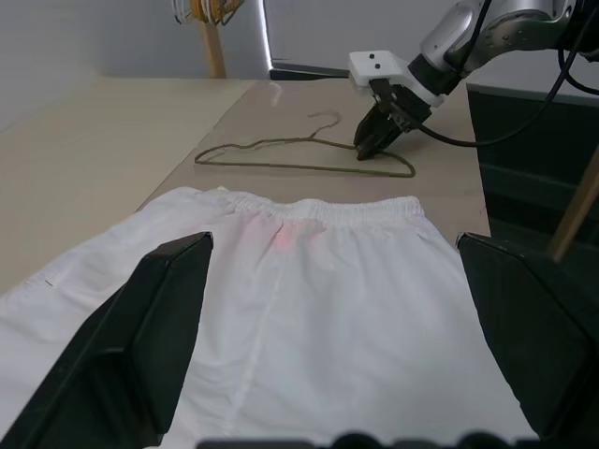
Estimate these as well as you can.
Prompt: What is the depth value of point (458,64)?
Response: about 37.8 cm

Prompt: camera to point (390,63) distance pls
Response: about 39.0 cm

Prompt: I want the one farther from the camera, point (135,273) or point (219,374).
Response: point (219,374)

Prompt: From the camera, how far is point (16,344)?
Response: about 28.7 cm

